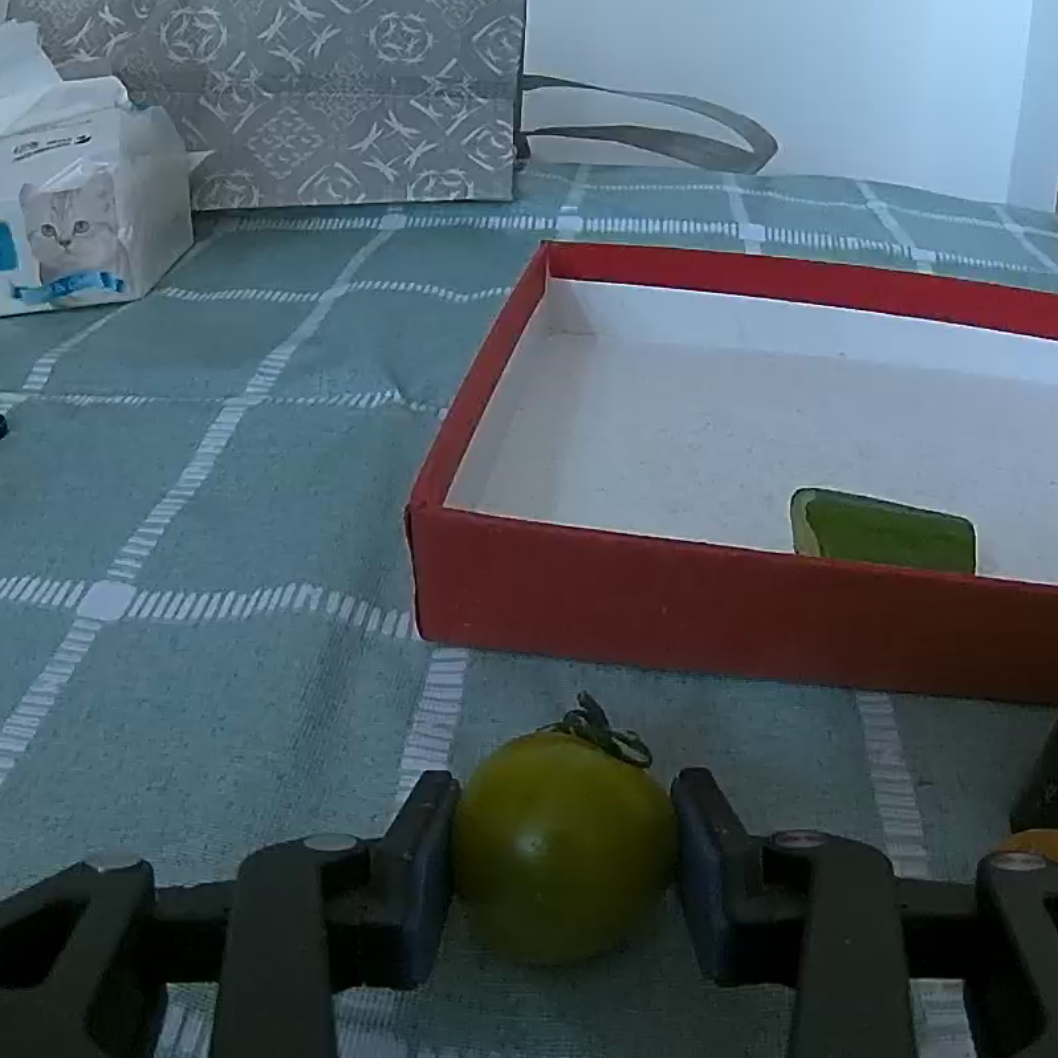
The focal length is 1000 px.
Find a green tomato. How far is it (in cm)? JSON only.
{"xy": [562, 839], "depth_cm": 12.9}
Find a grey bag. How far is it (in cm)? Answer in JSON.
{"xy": [297, 92], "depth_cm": 46.4}
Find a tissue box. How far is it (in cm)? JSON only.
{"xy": [77, 211], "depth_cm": 36.1}
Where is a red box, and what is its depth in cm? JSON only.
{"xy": [511, 582], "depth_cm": 20.0}
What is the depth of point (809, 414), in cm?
30.7
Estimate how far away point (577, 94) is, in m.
0.573
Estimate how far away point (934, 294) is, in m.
0.339
